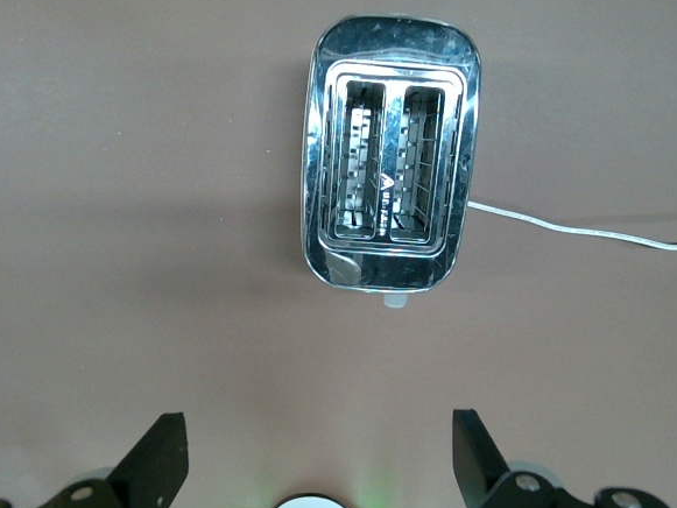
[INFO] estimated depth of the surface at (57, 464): 699 millimetres
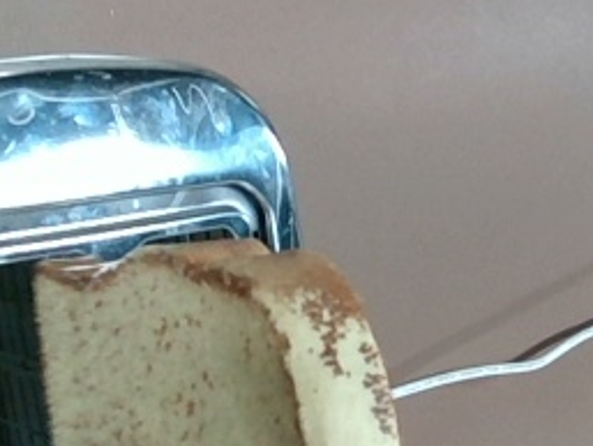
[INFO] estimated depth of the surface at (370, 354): 147 millimetres
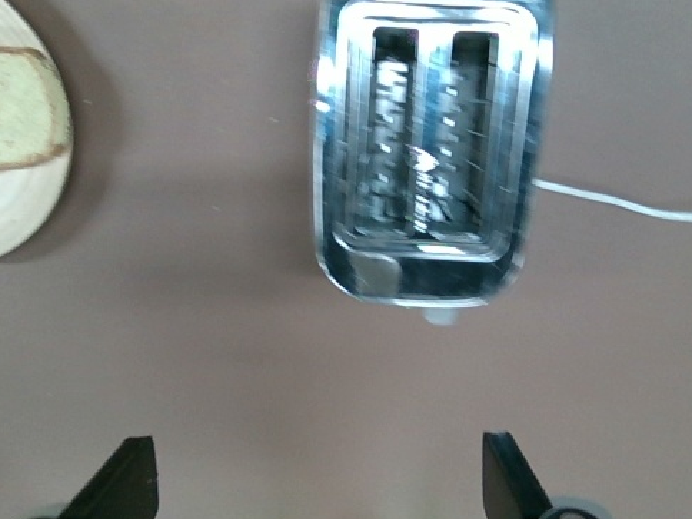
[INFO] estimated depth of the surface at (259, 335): 615 millimetres
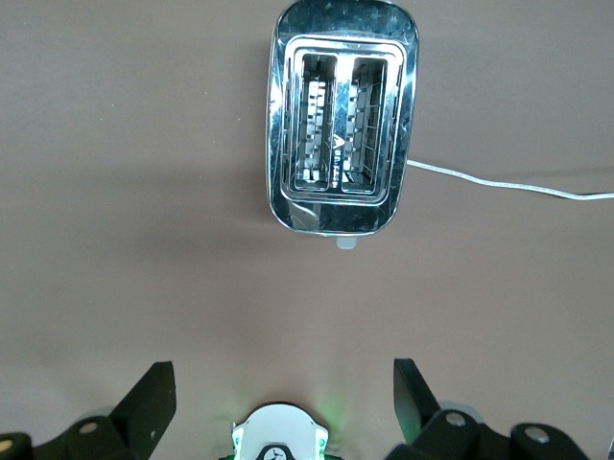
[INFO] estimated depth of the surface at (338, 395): 712 millimetres
